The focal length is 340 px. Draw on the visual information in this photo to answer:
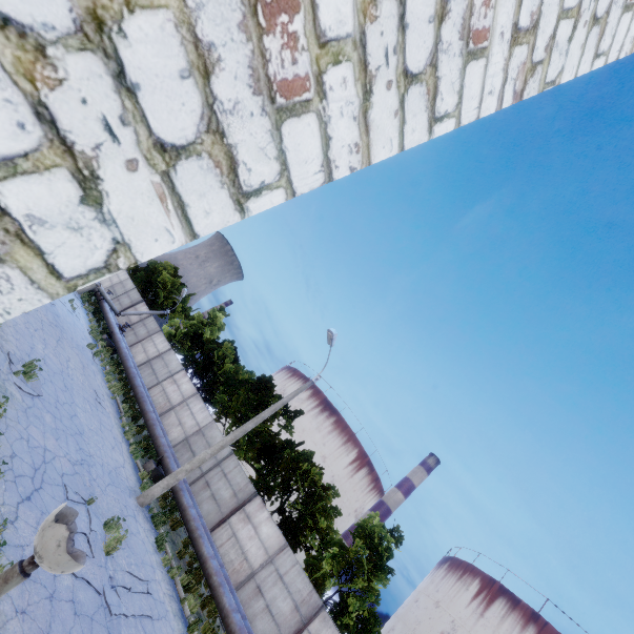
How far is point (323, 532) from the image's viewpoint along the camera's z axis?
67.3ft

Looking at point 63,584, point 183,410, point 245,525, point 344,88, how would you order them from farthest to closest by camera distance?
point 183,410 > point 245,525 > point 63,584 > point 344,88

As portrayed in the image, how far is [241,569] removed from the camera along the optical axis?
1532cm

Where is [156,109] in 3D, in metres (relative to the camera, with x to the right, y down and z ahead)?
(-0.55, -0.71, 1.17)

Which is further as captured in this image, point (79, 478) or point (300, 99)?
point (79, 478)

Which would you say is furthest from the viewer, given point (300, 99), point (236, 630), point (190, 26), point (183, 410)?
point (183, 410)

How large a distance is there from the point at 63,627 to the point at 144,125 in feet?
30.1

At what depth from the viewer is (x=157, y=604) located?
396 inches

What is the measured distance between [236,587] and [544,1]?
19.5 metres

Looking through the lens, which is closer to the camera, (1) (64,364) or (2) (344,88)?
(2) (344,88)

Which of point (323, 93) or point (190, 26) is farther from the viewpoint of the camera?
point (323, 93)

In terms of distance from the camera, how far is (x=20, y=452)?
818cm

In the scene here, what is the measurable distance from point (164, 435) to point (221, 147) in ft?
67.6

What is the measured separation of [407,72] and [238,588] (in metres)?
18.9

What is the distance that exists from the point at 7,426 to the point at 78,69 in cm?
1055

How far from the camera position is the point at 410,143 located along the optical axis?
194 centimetres

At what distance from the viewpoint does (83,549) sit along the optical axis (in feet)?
26.9

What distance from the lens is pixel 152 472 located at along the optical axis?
16440 millimetres

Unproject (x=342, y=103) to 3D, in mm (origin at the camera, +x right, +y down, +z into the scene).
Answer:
(119, -998, 1572)

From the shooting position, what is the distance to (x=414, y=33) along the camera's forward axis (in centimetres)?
162

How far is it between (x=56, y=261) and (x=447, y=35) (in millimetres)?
2112

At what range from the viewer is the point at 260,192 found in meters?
1.54

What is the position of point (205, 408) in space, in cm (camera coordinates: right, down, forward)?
(-733, 603, 2232)
